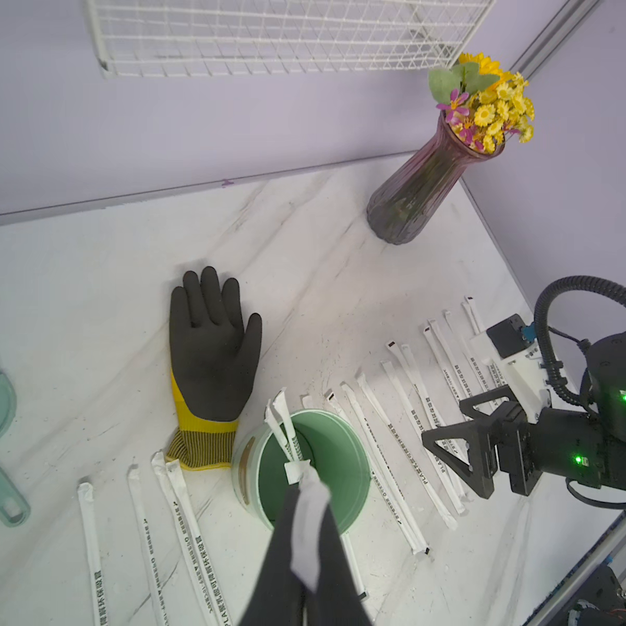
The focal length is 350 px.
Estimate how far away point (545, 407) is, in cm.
34.0
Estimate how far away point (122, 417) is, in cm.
40.8
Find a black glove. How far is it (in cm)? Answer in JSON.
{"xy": [214, 350], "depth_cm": 44.9}
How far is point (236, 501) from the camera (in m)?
0.42
